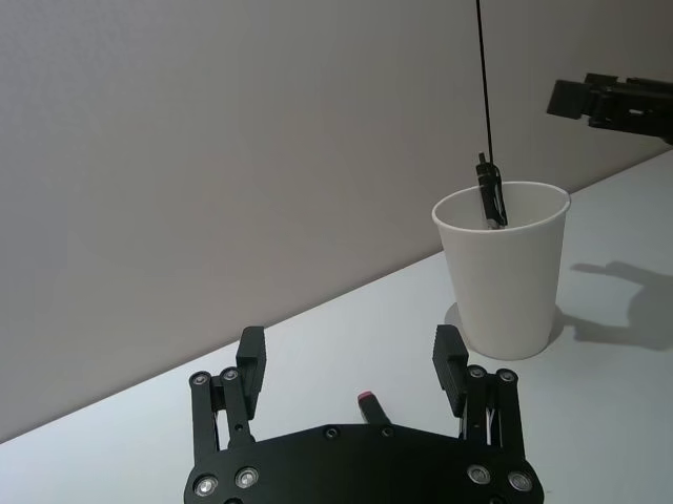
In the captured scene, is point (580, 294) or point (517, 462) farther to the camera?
point (580, 294)

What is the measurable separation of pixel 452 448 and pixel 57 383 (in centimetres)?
38.4

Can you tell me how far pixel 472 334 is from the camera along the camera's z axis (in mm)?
316

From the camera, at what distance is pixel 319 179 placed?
402 mm

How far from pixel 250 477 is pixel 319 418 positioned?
20.6cm

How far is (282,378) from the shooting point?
13.80 inches

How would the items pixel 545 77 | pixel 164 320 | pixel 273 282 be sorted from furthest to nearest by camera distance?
pixel 545 77
pixel 273 282
pixel 164 320

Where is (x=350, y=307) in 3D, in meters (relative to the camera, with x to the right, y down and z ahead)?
(0.016, 0.054, 0.425)

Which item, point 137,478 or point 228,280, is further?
point 228,280

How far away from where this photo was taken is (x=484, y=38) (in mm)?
424

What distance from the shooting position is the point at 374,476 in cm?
10.2

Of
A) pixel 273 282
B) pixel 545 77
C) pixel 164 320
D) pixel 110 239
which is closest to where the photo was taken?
pixel 110 239

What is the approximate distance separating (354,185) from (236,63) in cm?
15.6

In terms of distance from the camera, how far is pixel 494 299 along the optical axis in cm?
28.1

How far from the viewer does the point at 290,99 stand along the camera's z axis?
36.7 cm

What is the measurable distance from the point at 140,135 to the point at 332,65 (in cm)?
17.6

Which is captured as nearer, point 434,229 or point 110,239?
point 110,239

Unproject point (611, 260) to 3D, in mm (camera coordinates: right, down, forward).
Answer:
(261, 6, 388)

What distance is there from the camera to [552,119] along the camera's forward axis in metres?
0.496

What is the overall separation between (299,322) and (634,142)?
52.9cm

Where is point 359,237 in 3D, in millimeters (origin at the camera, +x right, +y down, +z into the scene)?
(25, -18, 442)

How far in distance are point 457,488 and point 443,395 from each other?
0.204 m

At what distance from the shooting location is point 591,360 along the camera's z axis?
288 millimetres
